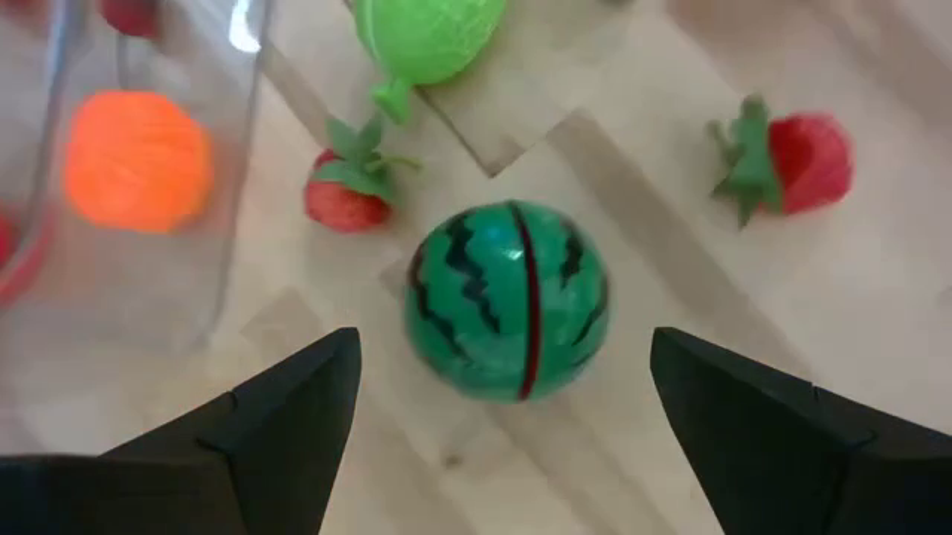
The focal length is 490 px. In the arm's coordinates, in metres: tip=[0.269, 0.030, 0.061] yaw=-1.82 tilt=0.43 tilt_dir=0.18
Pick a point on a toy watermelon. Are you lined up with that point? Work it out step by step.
Toy watermelon: at (507, 277)
Spot straight below the gripper: (526, 337)
Error right in the image: about -0.005 m
Error up in the image: about 0.015 m
Image right, in the arm's axes = (cos(yaw), sin(yaw)) = (cos(-1.82), sin(-1.82)) = (-0.247, -0.969)
Image up, in the arm's axes = (-sin(yaw), cos(yaw)) = (0.969, -0.247)
Move = error right * image right + error up * image up = -0.005 * (-0.247, -0.969) + 0.015 * (0.969, -0.247) = (0.016, 0.001) m
Target = tip + move = (0.269, 0.030) + (0.016, 0.001) = (0.285, 0.031) m
Distance to move = sqrt(0.016^2 + 0.001^2) = 0.016 m
Lined up (within 0.02 m)? 0.016 < 0.02, so yes
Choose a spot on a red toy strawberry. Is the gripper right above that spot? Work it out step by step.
Red toy strawberry: at (789, 155)
Spot straight below the gripper: (526, 337)
Error right in the image: about 0.077 m
Error up in the image: about 0.054 m
Image right, in the arm's axes = (cos(yaw), sin(yaw)) = (cos(-1.82), sin(-1.82)) = (-0.247, -0.969)
Image up, in the arm's axes = (-sin(yaw), cos(yaw)) = (0.969, -0.247)
Move = error right * image right + error up * image up = 0.077 * (-0.247, -0.969) + 0.054 * (0.969, -0.247) = (0.033, -0.088) m
Target = tip + move = (0.269, 0.030) + (0.033, -0.088) = (0.302, -0.058) m
Distance to move = sqrt(0.033^2 + (-0.088)^2) = 0.094 m
Lined up (within 0.02 m)? 0.094 >= 0.02, so no
